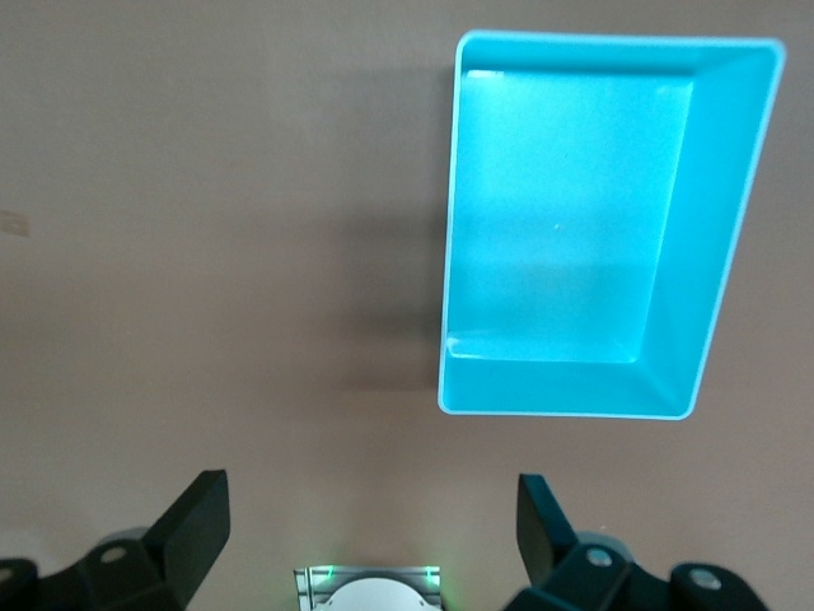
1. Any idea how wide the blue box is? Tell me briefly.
For the blue box, the width is 25.4 centimeters.
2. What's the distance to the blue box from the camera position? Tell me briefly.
In this image, the depth of the blue box is roughly 48.0 centimeters.
